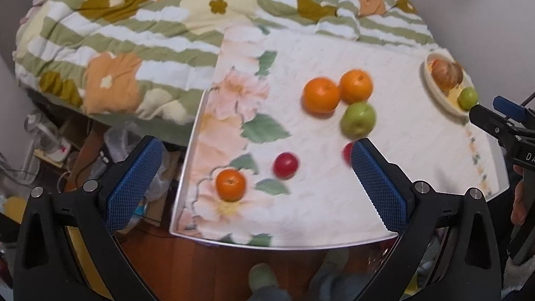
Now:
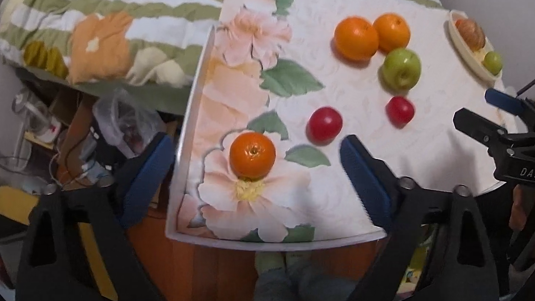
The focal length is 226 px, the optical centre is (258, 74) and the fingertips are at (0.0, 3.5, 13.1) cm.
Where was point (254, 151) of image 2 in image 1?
[231, 182]
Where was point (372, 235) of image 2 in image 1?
[320, 246]
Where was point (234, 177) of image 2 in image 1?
[218, 199]
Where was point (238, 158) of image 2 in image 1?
[220, 186]
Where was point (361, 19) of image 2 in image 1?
[325, 79]
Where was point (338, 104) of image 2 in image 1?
[300, 148]
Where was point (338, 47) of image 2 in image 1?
[305, 103]
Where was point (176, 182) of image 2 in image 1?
[178, 201]
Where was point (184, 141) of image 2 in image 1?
[185, 171]
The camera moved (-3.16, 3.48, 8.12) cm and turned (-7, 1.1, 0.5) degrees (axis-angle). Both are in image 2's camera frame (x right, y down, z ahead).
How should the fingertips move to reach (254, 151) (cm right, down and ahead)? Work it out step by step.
In image 1: (231, 182)
Lens distortion: too large to triangulate
Estimated depth ~ 16.2 cm
Right of the camera ~ -0.3 cm
Down from the camera ~ 5.8 cm
Offset = (right, down, depth) - fingertips = (-0.3, 5.8, 16.2) - (0.0, 3.5, 13.1) = (-0.3, 2.3, 3.1) cm
Between the fingers? no
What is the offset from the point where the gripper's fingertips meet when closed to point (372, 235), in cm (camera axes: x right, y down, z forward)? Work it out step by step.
In image 1: (320, 246)
Lens distortion: too large to triangulate
Estimated depth ~ 13.7 cm
Right of the camera ~ 9.8 cm
Down from the camera ~ 13.8 cm
Offset = (right, down, depth) - fingertips = (9.8, 13.8, 13.7) - (0.0, 3.5, 13.1) = (9.8, 10.3, 0.6) cm
Between the fingers? no
